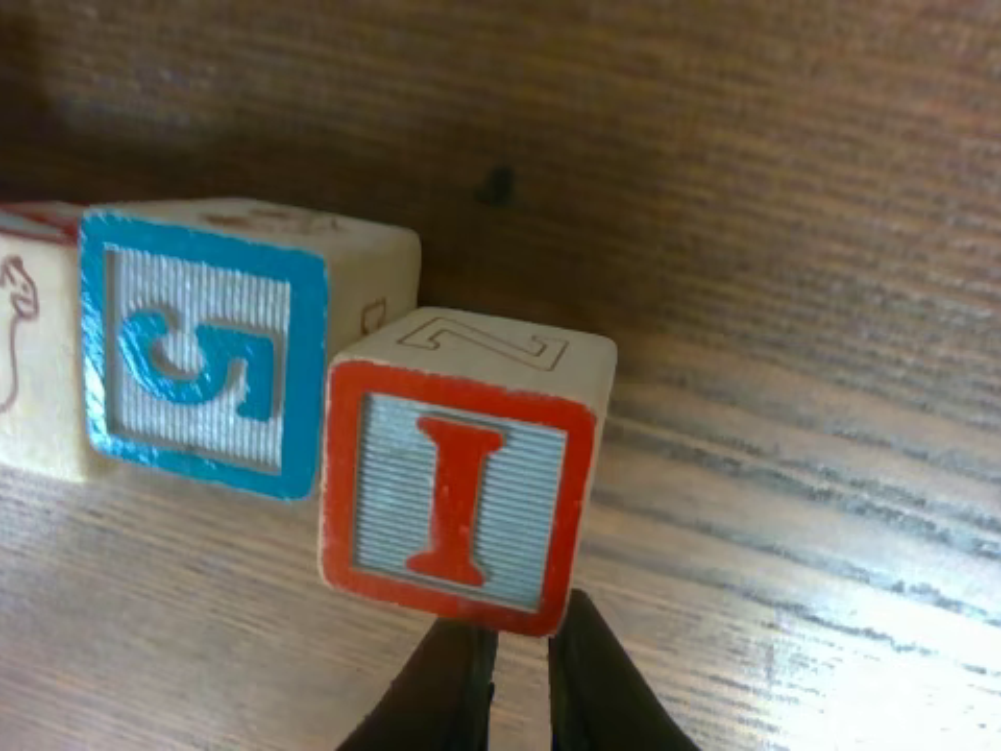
Suppose a coordinate system puts the blue-marked cube at (x=238, y=284) at a lower x than the pale wooden block at (x=470, y=393). Toward which image side, right or left, does x increase?
Right.
If the pale wooden block at (x=470, y=393) is struck on the side facing away from the blue-marked cube at (x=238, y=284), which way does it get knocked from the camera's view, left or right?
Left.
